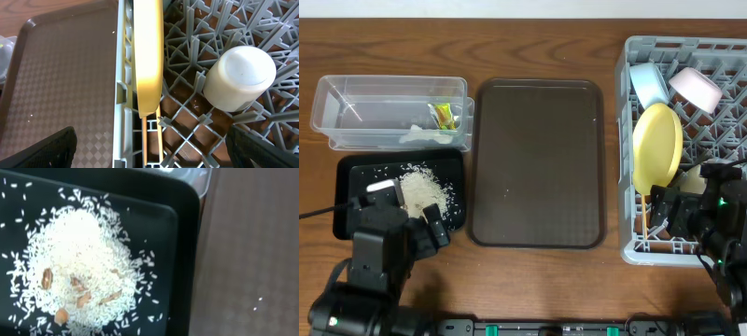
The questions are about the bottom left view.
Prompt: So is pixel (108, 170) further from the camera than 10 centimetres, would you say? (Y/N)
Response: Y

